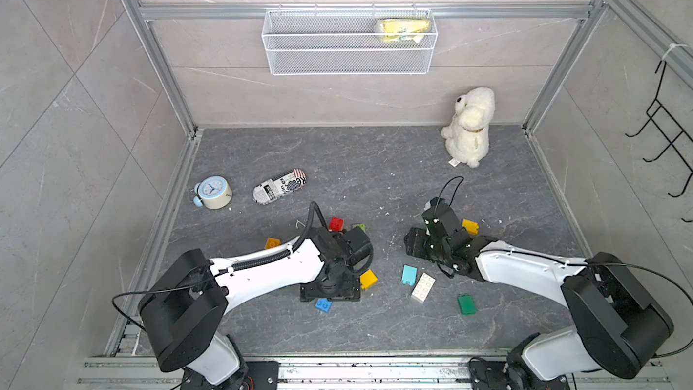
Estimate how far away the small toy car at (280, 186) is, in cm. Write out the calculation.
Opposite edges: (253, 197), (307, 175)
Actual size ≈ 16.5 cm
Size in the image = √((307 − 253)² + (197 − 175)²) = 58 px
Focal length ≈ 360 px
Distance = focal length × actual size ÷ size in the image = 360 × 16.5 ÷ 58 = 102.4 cm
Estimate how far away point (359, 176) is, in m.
1.105
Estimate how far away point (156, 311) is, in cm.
45.6
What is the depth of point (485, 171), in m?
1.112
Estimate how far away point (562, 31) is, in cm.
100.0
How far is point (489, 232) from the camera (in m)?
0.976
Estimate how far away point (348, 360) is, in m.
0.784
